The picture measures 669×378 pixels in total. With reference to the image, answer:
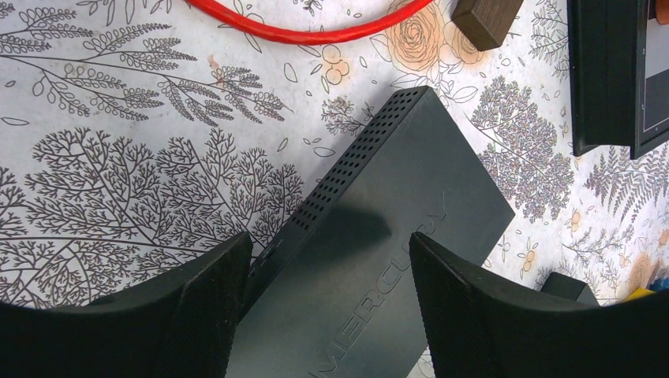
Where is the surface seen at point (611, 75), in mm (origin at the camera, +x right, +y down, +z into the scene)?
(183, -78, 223)

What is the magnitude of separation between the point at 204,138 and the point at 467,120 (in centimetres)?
14.9

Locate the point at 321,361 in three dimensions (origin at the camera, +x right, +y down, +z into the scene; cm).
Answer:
(-0.7, 7.5, 15.0)

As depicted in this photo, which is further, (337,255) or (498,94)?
(498,94)

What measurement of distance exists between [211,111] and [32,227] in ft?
0.242

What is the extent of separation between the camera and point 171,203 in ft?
0.445

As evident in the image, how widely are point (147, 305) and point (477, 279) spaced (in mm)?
79

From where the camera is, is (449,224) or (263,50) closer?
(263,50)

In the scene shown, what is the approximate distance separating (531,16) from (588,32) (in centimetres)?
4.7

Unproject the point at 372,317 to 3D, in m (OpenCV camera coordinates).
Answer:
(0.017, 0.059, 0.160)

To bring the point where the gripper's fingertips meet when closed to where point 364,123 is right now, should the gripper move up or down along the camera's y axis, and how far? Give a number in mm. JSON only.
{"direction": "up", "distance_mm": 54}

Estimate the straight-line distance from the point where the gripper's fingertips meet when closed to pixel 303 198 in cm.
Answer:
2.4

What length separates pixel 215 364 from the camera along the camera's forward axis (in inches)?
4.15

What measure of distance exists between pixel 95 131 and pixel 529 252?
0.275 metres

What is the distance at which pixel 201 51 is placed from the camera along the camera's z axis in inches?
5.20

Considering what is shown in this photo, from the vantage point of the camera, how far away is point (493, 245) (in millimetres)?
193

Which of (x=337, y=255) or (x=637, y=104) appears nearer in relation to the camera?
(x=337, y=255)

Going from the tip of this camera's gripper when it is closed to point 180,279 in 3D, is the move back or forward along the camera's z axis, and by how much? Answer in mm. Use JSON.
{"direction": "back", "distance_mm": 58}

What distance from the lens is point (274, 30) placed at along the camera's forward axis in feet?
0.456

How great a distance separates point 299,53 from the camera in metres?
0.150

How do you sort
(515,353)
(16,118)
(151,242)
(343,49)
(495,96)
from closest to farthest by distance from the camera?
(515,353) < (16,118) < (151,242) < (343,49) < (495,96)

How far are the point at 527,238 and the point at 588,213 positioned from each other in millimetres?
81

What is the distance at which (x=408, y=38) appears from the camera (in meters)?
0.174

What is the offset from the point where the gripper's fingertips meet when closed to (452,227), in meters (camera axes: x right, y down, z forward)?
(0.062, -0.001, 0.026)

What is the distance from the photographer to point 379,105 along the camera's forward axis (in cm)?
17.3

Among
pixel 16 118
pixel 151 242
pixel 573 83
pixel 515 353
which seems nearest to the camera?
pixel 515 353

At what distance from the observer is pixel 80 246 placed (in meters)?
0.124
